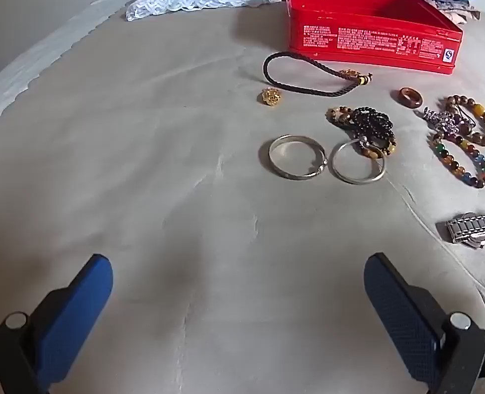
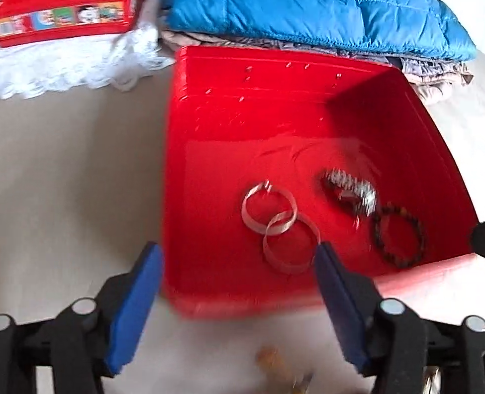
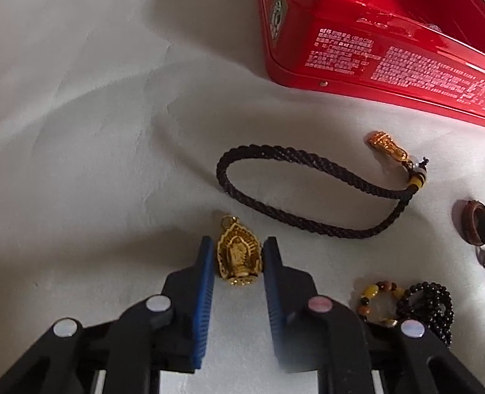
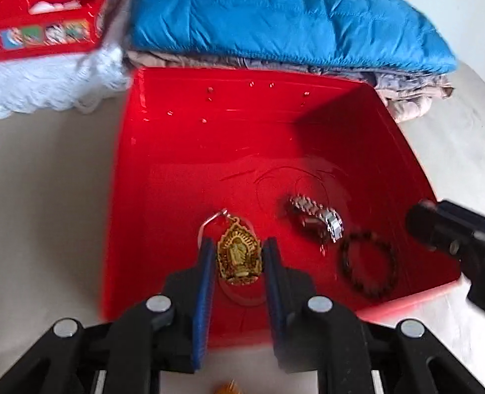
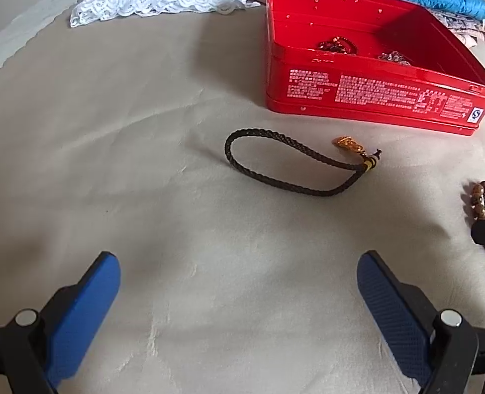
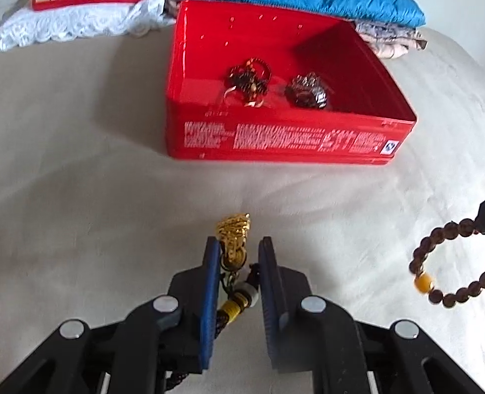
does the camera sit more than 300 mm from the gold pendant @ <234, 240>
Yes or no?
No
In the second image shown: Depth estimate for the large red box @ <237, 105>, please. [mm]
321 mm
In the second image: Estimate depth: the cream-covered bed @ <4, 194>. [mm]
227 mm
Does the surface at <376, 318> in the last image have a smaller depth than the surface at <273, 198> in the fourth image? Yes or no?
Yes
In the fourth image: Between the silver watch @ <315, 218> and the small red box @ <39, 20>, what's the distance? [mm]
401 mm
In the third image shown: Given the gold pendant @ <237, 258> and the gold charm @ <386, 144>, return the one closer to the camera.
The gold pendant
